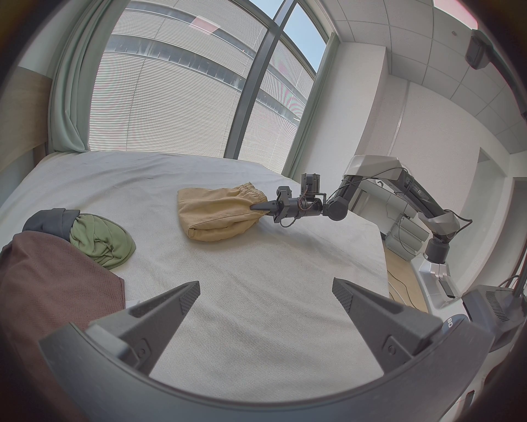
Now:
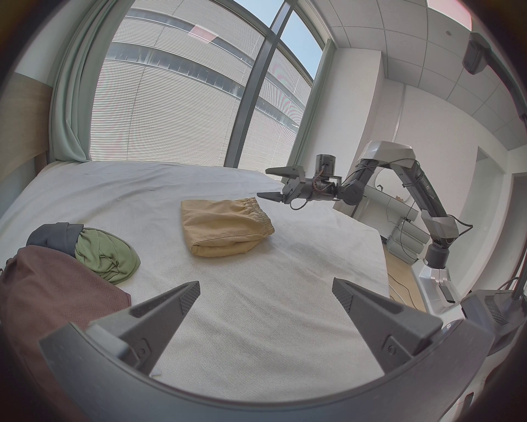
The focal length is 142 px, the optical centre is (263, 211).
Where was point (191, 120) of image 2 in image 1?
[191, 110]
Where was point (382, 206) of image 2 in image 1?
[382, 202]
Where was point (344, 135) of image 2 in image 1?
[346, 129]
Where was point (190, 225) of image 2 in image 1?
[186, 212]
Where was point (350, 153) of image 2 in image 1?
[350, 150]
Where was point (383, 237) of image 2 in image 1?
[382, 233]
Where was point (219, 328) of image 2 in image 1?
[215, 315]
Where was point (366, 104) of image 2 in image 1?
[369, 99]
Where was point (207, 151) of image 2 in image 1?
[207, 144]
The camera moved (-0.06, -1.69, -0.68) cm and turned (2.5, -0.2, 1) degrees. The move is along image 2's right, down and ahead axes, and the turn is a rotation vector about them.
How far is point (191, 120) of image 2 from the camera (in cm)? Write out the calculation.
Match in image 1: (191, 110)
Lens distortion: too large to triangulate
Depth: about 103.1 cm
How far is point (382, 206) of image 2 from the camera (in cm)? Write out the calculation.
Match in image 1: (382, 202)
Lens distortion: too large to triangulate
Depth: about 201.3 cm
